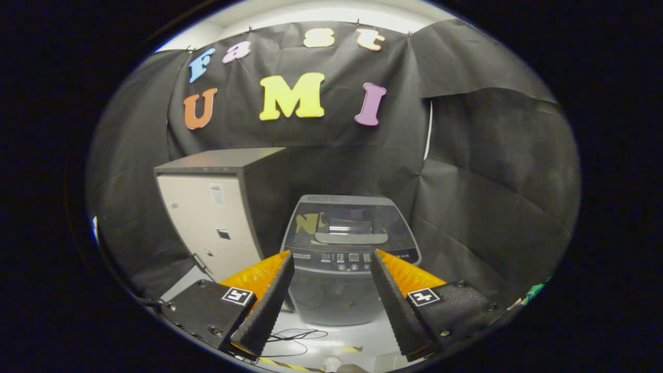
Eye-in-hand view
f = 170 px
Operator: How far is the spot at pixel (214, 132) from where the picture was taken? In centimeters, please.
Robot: roughly 74.7cm
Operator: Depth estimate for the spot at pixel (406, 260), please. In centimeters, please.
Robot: roughly 35.4cm
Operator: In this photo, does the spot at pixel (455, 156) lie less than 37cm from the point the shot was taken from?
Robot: nope
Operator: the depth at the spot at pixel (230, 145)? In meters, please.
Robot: roughly 0.802m
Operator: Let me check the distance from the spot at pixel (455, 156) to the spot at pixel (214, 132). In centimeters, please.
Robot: roughly 132.6cm
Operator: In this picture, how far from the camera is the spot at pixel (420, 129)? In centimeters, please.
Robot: roughly 76.1cm
